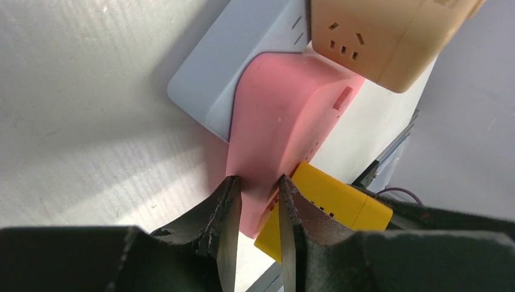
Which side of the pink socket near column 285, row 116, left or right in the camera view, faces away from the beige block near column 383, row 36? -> left
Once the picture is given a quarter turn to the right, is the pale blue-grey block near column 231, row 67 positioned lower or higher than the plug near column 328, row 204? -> higher
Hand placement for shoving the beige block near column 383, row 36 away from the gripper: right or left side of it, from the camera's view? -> left
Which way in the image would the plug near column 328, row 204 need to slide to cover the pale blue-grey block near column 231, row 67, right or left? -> left
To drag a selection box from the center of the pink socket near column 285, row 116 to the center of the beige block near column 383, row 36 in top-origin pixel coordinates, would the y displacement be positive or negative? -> negative
